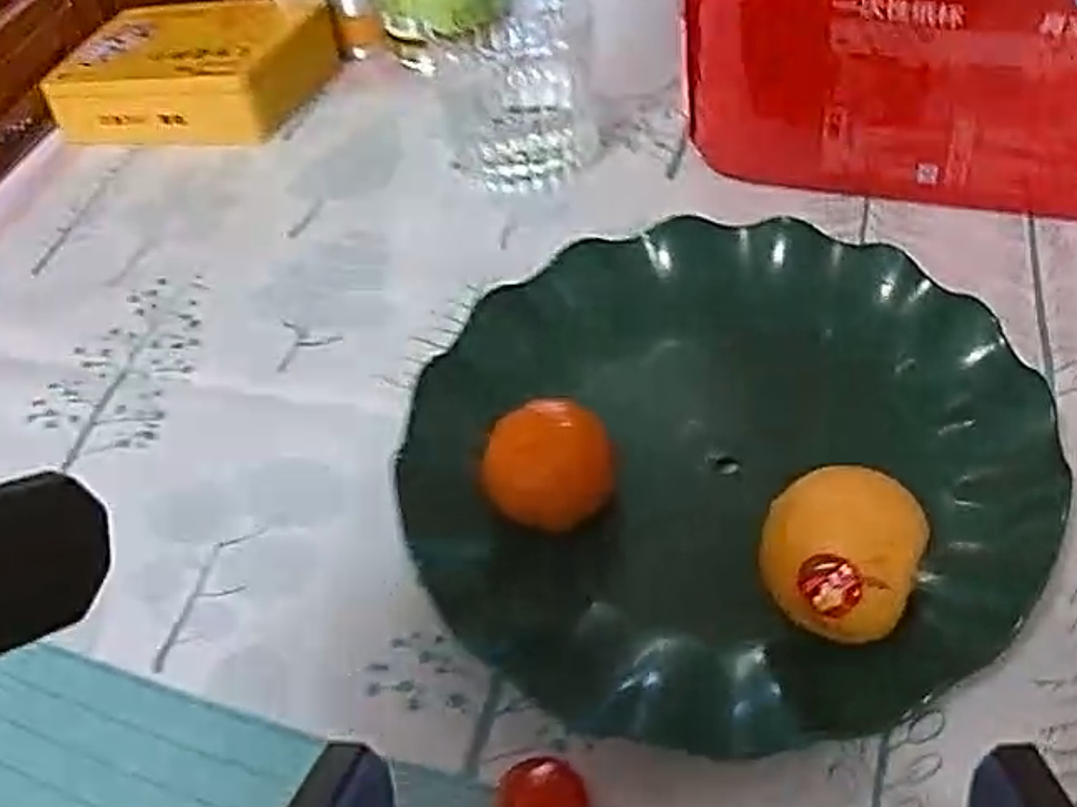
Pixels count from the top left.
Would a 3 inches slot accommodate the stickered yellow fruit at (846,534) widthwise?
Yes.
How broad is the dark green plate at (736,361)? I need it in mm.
About 240 millimetres.
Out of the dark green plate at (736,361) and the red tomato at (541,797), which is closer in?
The red tomato.
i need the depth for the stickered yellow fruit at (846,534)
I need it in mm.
About 305 millimetres.
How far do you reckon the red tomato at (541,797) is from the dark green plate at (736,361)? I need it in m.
About 0.199 metres.
